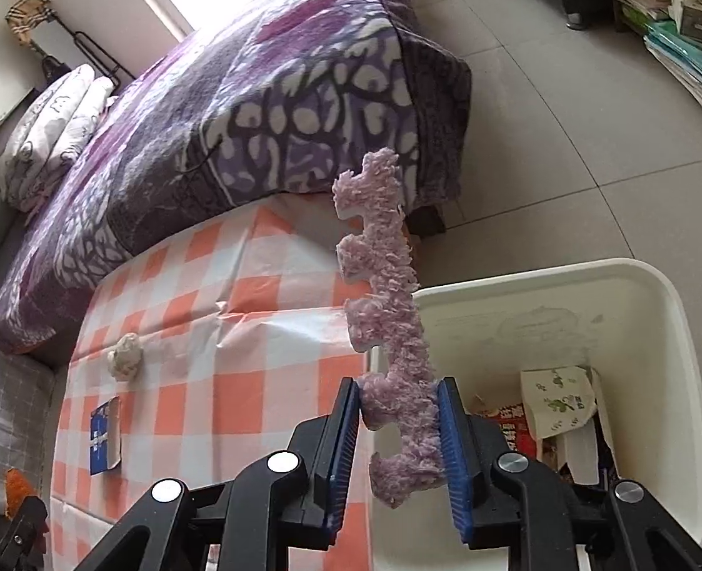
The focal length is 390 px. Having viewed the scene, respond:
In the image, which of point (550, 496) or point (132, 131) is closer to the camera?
point (550, 496)

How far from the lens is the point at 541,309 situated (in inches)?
10.81

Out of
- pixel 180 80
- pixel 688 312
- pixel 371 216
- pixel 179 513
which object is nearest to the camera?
pixel 179 513

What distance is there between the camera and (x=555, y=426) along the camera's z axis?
1.128 feet

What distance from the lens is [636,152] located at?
523mm

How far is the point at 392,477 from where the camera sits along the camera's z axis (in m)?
0.112

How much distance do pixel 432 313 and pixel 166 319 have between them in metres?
0.318

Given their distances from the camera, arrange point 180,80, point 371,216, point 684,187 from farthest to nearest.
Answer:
point 180,80 > point 684,187 > point 371,216

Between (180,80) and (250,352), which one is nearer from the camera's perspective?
(250,352)

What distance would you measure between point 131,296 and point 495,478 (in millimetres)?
578

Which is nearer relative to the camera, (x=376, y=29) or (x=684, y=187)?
(x=376, y=29)

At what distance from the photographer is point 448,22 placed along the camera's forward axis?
1063mm

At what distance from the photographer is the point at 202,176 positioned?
49.8 cm

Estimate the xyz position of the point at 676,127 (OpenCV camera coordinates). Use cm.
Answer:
(61.3, -31.9, 49.7)

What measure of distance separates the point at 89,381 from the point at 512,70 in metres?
1.086

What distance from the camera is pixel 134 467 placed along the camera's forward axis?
361 mm

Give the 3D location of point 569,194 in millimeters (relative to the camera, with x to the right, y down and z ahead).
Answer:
(359, -155, 554)

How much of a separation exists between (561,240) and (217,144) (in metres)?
0.519

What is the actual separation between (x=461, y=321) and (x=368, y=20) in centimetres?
40.5

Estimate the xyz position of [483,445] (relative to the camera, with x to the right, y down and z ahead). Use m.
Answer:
(0.031, 0.038, 0.082)

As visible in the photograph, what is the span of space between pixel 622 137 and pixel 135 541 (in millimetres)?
808

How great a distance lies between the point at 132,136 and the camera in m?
0.658

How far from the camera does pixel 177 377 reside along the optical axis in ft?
1.255
